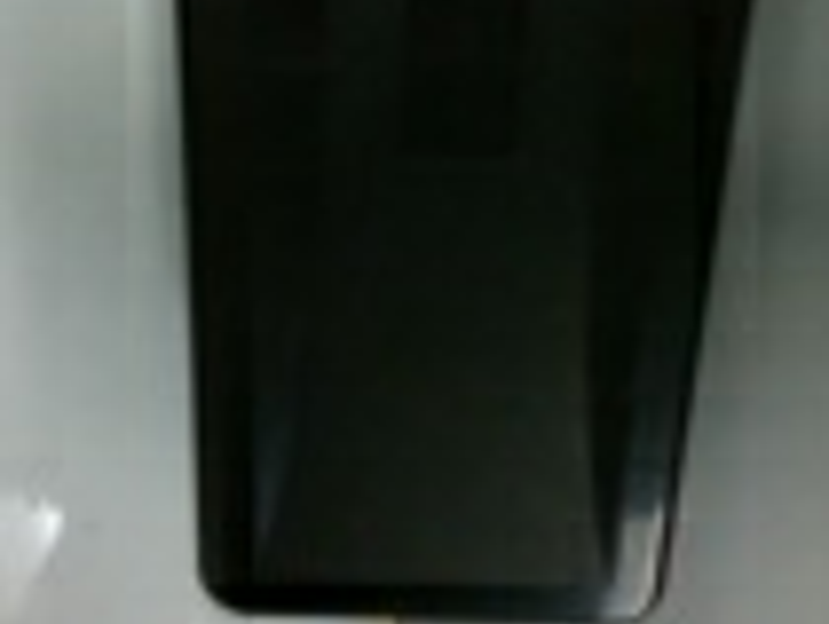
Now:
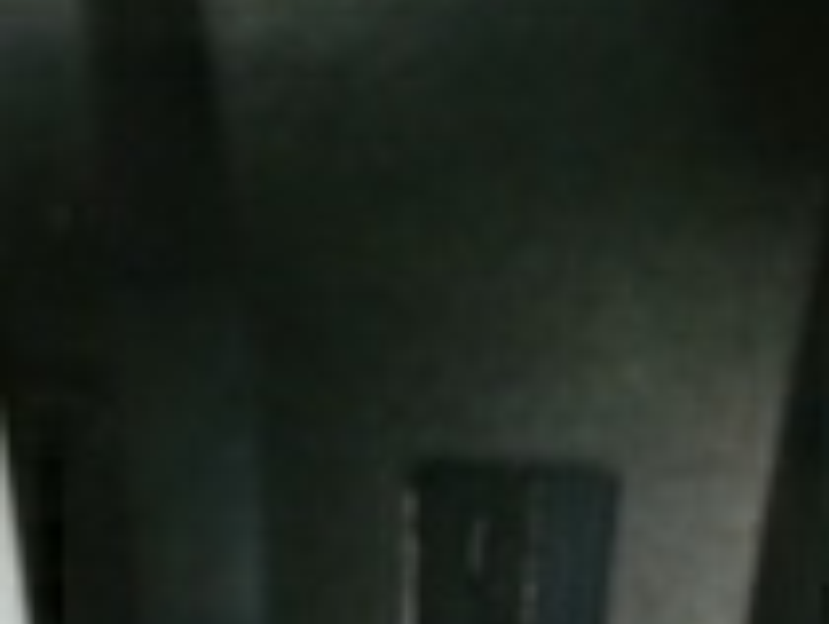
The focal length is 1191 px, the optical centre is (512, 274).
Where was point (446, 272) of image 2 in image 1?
out of view
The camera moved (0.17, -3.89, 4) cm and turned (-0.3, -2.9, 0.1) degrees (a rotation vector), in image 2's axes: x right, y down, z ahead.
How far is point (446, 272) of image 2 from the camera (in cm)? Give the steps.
Same point in image 1: out of view, so can't triangulate
Estimated depth ≈ 5.3 cm
